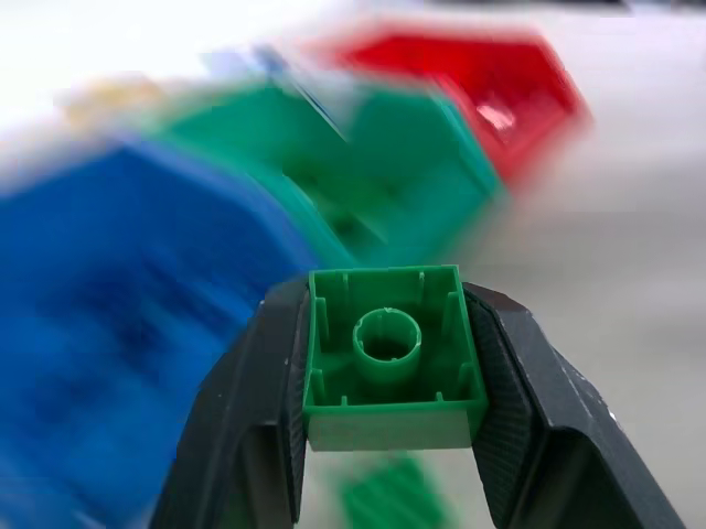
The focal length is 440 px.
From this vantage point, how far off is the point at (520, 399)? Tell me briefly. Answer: The camera is 6.1 centimeters from the point at (520, 399).
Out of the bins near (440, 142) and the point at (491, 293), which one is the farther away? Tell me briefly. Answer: Looks like the bins near (440, 142).
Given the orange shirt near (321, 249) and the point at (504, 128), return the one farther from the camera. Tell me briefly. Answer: This image doesn't seem to have an orange shirt in it.
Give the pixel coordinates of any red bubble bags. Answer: This photo doesn't show any red bubble bags.
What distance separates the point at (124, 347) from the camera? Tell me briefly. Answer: The depth is 20.8 centimeters.
